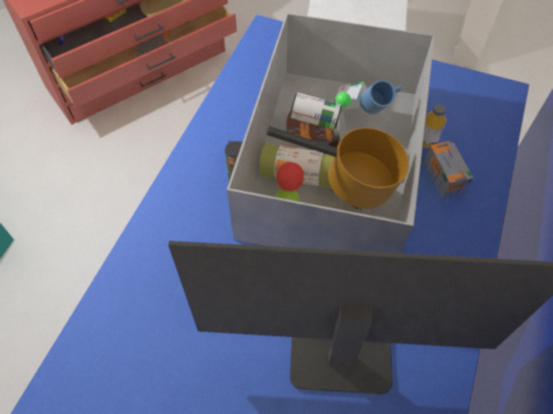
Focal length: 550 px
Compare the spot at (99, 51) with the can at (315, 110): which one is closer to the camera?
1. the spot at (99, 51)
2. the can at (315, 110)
2

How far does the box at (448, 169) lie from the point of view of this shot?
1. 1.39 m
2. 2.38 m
1

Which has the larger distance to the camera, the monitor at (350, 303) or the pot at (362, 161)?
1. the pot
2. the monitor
1

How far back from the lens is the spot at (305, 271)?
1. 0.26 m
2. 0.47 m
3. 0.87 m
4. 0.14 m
3

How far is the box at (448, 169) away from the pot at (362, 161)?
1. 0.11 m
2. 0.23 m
2

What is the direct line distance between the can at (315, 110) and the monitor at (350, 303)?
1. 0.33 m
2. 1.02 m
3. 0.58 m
3

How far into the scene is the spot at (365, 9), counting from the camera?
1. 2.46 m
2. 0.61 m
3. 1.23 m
1

